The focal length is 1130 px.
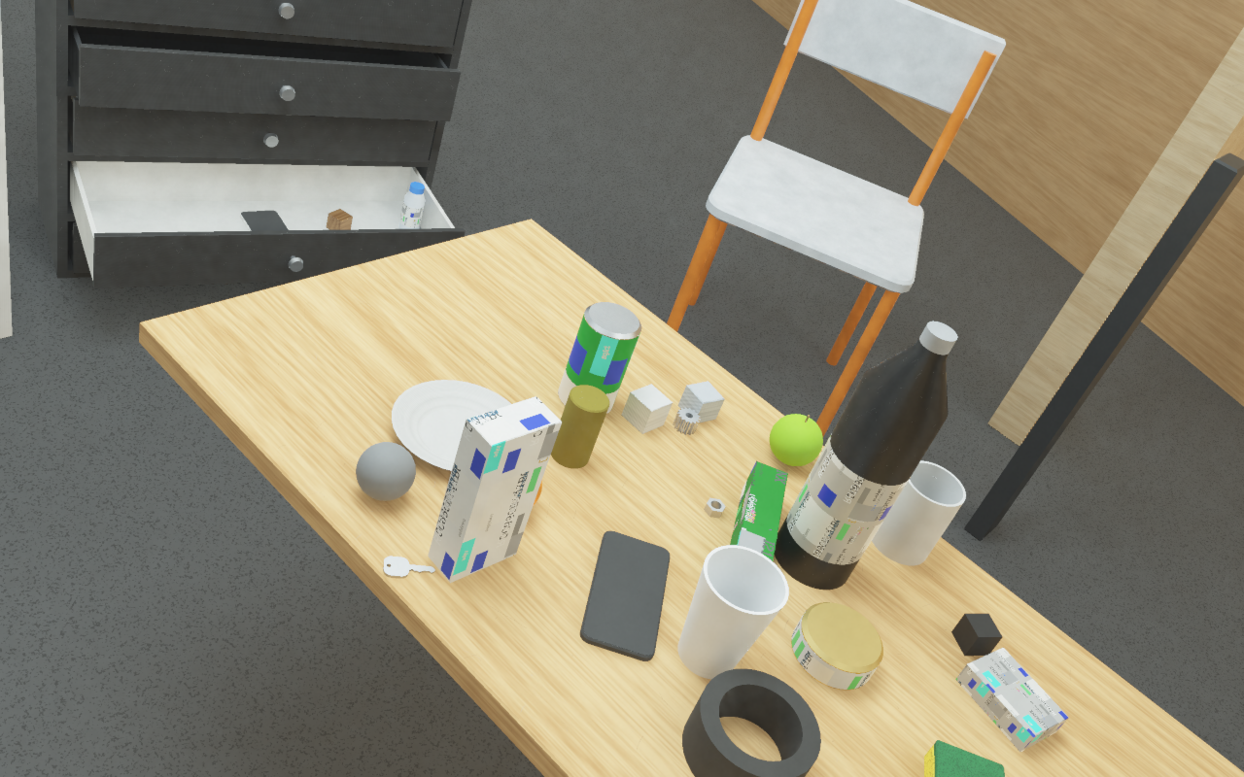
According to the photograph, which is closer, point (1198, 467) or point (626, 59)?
point (1198, 467)

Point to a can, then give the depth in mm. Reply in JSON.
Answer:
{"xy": [602, 350], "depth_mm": 1228}

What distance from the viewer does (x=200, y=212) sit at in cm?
222.7

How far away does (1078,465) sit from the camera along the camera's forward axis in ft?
9.016

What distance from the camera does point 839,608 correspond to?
1.116 metres

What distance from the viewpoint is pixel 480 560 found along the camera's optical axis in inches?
41.41

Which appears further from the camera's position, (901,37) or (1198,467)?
(1198,467)

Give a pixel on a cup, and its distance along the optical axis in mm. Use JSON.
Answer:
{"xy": [725, 624], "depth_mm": 986}

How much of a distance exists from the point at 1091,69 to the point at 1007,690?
3.010m

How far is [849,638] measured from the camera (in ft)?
3.569

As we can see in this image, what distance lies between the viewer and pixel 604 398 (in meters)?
1.186

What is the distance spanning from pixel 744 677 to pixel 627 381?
469mm

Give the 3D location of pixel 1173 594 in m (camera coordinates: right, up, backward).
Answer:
(1.200, -0.449, -2.452)

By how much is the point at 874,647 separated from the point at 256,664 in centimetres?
97.5

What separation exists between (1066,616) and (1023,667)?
1220 mm

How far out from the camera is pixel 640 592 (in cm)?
109.1

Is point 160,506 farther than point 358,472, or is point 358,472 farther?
point 160,506

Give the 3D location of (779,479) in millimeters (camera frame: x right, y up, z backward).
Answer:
(173, -99, -1232)

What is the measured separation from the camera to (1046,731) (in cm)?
108.8
